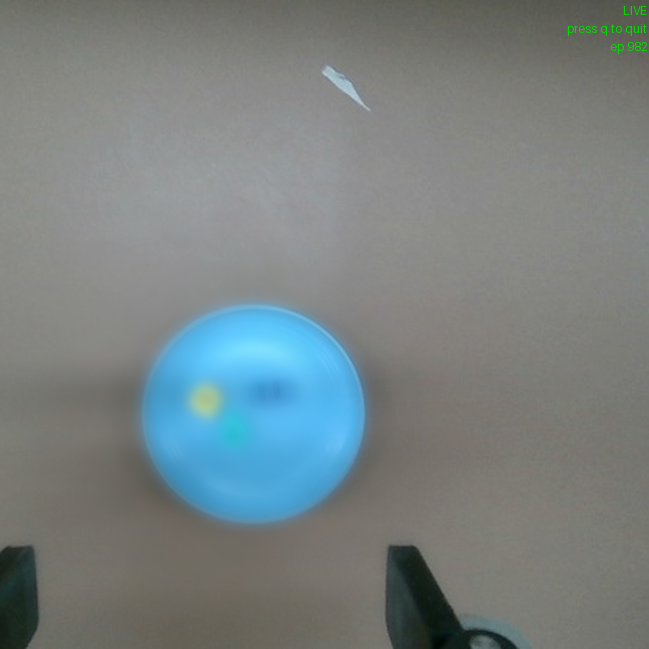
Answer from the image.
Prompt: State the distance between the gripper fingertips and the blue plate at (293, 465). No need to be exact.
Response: 16 inches

